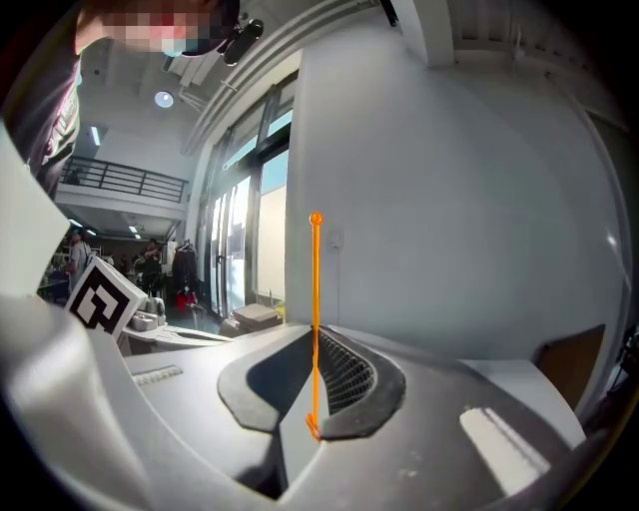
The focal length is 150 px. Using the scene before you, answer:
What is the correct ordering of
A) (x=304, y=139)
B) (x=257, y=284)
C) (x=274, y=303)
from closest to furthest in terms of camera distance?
(x=304, y=139) → (x=274, y=303) → (x=257, y=284)

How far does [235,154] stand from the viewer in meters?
2.563

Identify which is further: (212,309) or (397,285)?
(212,309)

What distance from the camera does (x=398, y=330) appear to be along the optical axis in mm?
607

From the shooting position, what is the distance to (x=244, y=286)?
1723mm

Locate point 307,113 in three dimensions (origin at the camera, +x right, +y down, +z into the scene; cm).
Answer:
(-10.8, -118.2, 99.6)

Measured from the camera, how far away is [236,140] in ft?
8.779

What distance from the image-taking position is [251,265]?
1.750m

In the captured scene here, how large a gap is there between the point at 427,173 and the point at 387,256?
44.3 centimetres

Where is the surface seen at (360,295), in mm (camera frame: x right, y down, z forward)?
(205, 211, 723)

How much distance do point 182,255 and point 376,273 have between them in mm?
3361

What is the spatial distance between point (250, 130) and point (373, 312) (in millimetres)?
3663

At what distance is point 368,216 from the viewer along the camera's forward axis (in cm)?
72.1

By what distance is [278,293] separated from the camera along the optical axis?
1.502 metres

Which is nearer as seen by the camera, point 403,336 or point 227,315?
point 403,336

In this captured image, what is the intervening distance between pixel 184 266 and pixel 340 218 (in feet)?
10.232

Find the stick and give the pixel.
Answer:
(315, 300)

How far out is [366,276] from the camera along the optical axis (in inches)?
28.10
